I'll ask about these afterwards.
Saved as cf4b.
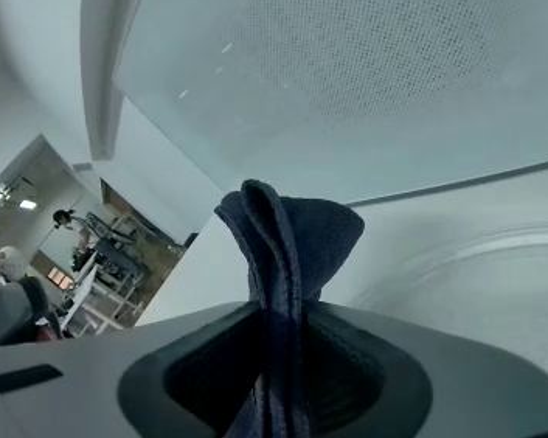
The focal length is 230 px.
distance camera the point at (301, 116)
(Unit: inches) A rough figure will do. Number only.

6

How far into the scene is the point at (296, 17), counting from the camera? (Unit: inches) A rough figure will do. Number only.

4

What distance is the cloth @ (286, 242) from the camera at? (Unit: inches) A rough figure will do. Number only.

4

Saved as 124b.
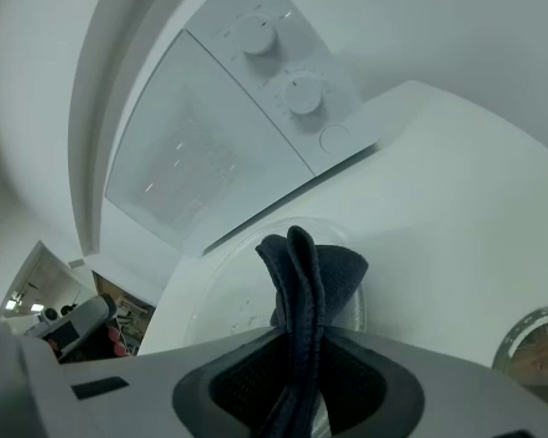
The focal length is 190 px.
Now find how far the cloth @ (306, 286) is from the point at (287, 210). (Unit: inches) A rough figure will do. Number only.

8

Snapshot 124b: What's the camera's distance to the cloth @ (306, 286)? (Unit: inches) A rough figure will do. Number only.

4

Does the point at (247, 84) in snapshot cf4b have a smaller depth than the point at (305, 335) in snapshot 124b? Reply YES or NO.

NO

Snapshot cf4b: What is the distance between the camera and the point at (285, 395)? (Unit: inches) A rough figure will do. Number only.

4

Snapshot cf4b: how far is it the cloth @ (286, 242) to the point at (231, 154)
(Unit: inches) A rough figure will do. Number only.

6

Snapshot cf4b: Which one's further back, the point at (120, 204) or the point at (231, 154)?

point at (120, 204)

